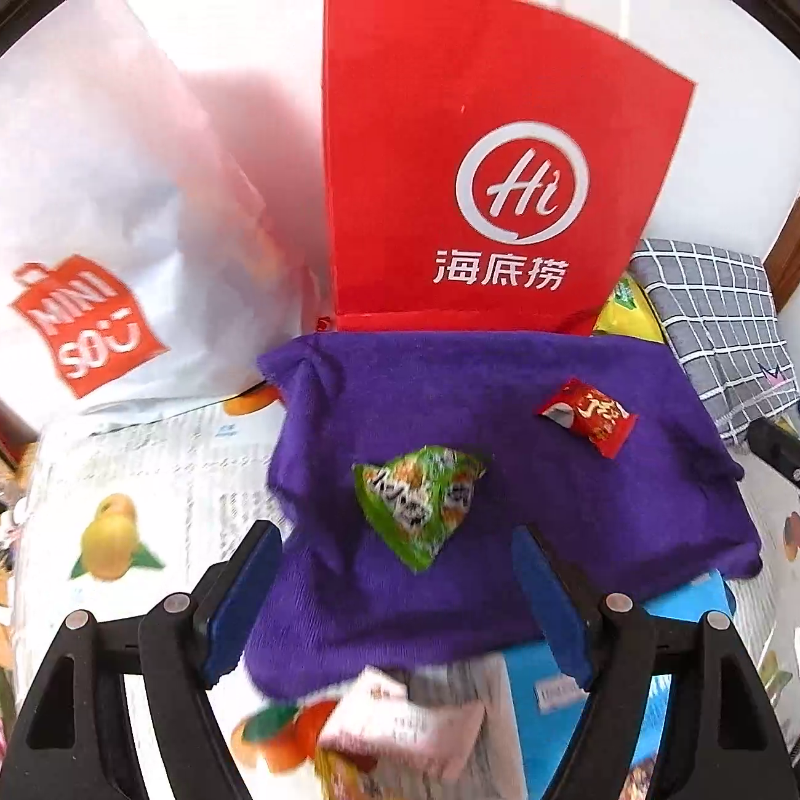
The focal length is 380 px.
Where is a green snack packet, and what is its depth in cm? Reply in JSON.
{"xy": [422, 501], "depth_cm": 19.8}
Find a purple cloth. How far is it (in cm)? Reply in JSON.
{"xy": [527, 394], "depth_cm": 28.1}
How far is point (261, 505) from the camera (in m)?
0.224
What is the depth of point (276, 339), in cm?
24.6
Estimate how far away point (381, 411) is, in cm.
26.5
